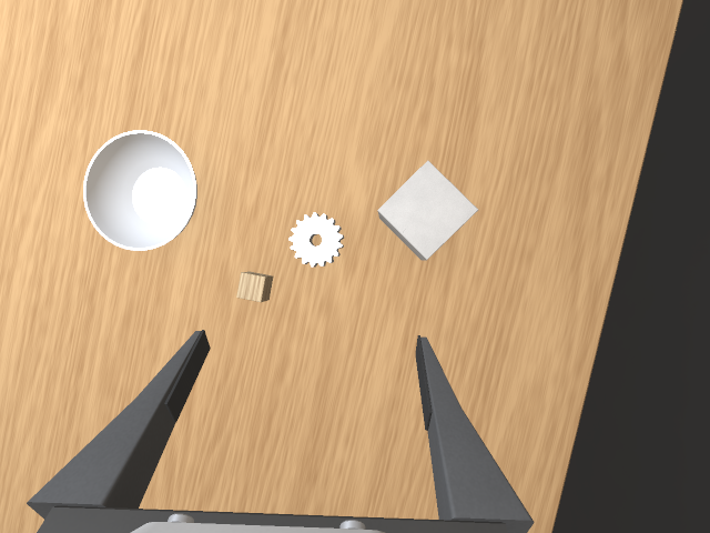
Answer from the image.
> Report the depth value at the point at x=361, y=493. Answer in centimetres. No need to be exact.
It's roughly 38 centimetres from the lens.
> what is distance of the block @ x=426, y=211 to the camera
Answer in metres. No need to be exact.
It's about 0.31 metres away.
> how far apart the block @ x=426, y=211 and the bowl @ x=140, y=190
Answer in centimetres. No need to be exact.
That's roughly 30 centimetres.
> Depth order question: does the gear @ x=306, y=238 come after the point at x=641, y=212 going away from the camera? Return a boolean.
False
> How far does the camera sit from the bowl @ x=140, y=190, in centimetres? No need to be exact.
Approximately 40 centimetres.
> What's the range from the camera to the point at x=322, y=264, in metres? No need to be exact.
It's roughly 0.37 metres from the lens.
